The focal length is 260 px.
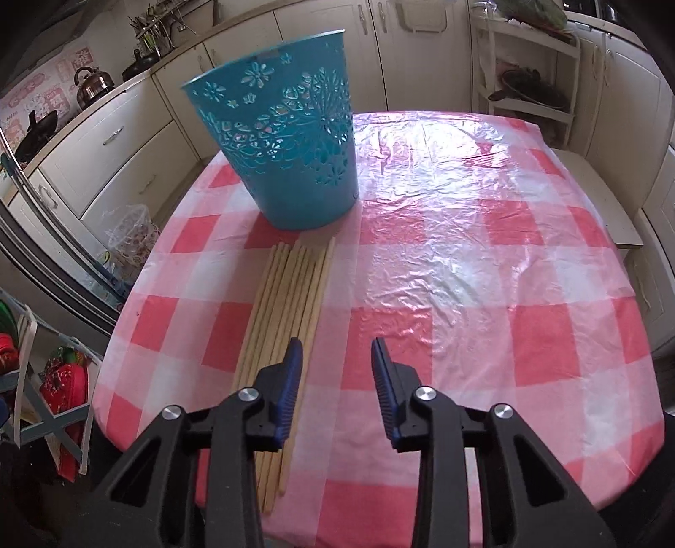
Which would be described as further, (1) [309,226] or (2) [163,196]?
(2) [163,196]

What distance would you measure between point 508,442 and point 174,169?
1604 mm

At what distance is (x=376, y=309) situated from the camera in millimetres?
176

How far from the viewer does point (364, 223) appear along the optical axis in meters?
0.223

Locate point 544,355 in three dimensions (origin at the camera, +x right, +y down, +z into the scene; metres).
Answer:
(0.136, 0.047, 0.125)

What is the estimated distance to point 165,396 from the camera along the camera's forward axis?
163 millimetres

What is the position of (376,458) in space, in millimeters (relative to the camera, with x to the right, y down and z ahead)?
(22, 99, 121)

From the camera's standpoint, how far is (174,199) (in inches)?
47.25

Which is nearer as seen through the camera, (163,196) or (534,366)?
(534,366)

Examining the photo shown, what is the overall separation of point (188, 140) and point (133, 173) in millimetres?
440

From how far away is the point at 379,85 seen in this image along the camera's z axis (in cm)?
83.5

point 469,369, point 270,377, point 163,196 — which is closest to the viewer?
point 270,377

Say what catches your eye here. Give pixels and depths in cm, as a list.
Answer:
- chopsticks [291, 304]: 19.2 cm
- basket [287, 139]: 15.0 cm

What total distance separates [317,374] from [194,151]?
5.327 feet

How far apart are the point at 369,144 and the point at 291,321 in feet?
0.803

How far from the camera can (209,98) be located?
11.6cm

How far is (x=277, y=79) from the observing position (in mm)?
112

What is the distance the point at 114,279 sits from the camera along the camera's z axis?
59.2 cm
